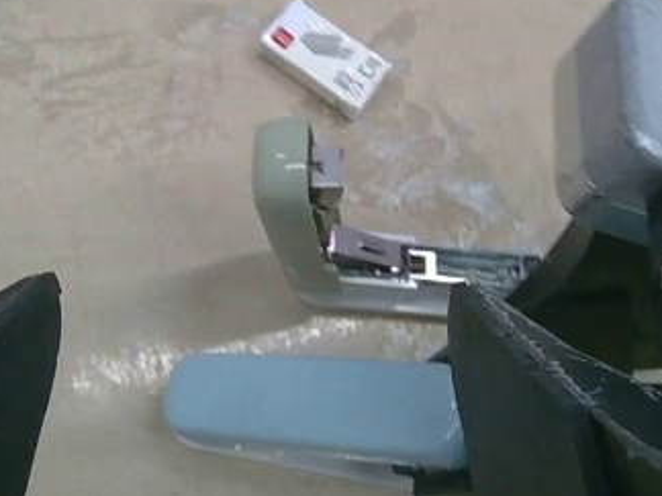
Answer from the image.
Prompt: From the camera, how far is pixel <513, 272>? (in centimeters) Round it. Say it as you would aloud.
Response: Thirty-three centimetres

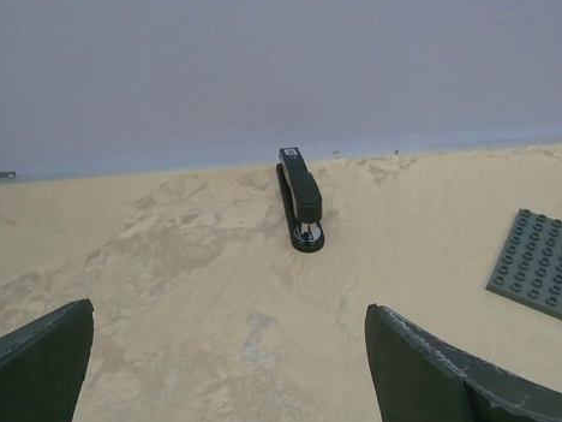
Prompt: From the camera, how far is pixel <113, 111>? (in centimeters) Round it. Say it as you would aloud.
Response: Sixty centimetres

